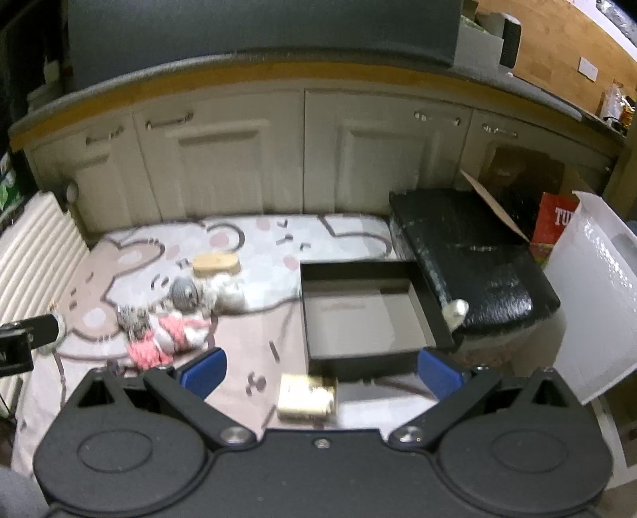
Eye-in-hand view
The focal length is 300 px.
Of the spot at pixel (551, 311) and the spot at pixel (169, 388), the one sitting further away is the spot at pixel (551, 311).
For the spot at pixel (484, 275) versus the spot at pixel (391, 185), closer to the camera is the spot at pixel (484, 275).
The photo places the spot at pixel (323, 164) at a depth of 54.7 cm.
